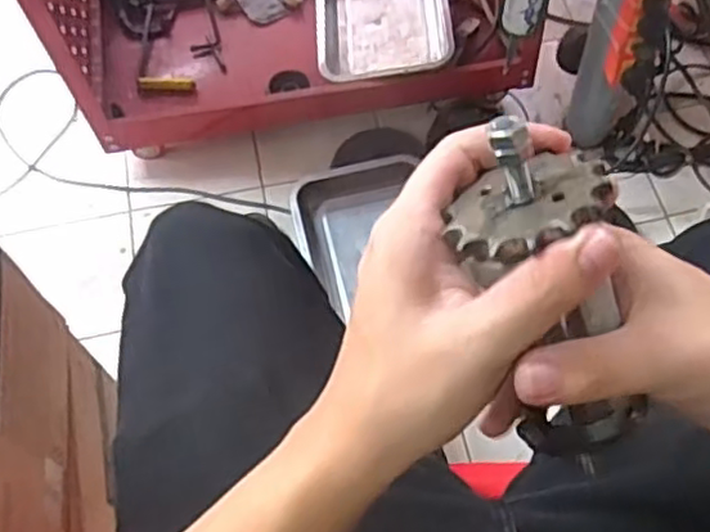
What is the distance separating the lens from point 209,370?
473mm

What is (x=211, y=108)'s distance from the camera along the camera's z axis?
4.020 ft

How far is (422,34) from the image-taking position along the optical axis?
1.272 meters

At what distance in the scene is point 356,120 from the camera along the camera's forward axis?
1287mm

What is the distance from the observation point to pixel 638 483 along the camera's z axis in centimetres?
42.0

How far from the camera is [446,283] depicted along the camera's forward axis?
0.840ft

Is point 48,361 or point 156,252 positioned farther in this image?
point 48,361

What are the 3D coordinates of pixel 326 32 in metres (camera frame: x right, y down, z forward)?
(-0.042, -0.385, 1.277)

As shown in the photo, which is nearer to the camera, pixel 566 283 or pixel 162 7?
pixel 566 283

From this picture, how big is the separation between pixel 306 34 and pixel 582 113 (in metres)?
0.486

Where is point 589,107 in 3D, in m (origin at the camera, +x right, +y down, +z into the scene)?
(0.381, -0.257, 1.194)

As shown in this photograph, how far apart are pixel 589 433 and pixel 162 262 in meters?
0.369

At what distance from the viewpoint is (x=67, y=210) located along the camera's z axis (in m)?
1.275

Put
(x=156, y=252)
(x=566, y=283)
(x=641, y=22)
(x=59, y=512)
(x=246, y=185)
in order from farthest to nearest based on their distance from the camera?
(x=246, y=185) > (x=641, y=22) > (x=59, y=512) > (x=156, y=252) > (x=566, y=283)

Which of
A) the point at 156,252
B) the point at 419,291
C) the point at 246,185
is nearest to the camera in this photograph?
the point at 419,291

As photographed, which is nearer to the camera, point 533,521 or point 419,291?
point 419,291

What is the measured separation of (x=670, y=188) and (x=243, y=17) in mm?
780

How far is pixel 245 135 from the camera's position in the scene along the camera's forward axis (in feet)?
4.178

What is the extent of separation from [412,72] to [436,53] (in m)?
0.063

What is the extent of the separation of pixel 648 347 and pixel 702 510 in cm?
22.0

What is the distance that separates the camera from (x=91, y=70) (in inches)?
48.89

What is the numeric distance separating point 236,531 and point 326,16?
1.154 metres

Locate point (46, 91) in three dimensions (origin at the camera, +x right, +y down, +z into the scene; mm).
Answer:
(-514, -295, 1373)
